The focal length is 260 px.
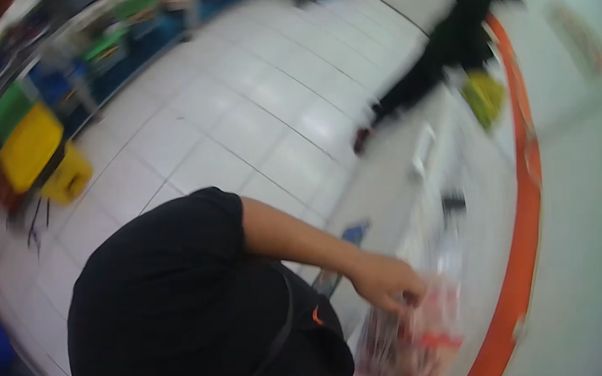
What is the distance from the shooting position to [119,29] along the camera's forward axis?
1.043 meters

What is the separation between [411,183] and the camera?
880 mm

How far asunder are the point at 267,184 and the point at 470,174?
1.064m

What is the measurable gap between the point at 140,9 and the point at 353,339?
2.085m

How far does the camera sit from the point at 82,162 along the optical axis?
109.3cm

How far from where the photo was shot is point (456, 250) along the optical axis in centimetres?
78.6

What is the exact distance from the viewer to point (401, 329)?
489mm

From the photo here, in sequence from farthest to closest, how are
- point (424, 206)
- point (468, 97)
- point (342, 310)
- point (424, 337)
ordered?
point (468, 97) > point (424, 206) > point (342, 310) > point (424, 337)

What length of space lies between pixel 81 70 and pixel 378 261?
1649 millimetres

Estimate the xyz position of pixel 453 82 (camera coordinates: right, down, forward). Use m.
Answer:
(0.839, -0.546, 1.111)

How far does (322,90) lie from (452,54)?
3.286 feet

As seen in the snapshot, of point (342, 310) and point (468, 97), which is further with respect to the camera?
point (468, 97)

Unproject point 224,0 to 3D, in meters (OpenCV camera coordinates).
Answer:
(-0.632, -1.711, 1.790)

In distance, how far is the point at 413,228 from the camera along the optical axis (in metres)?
0.792

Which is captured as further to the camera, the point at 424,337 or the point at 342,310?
the point at 342,310

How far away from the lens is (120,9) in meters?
0.960

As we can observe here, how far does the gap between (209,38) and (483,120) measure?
1903 millimetres

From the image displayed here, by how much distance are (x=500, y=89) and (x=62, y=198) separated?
2508mm

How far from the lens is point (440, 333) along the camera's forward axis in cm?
42.9

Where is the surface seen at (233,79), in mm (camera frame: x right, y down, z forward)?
(-458, -766, 1637)

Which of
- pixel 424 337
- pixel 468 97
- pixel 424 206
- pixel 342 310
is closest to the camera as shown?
pixel 424 337

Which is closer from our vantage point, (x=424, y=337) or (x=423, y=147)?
(x=424, y=337)

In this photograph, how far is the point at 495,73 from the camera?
1.011 meters
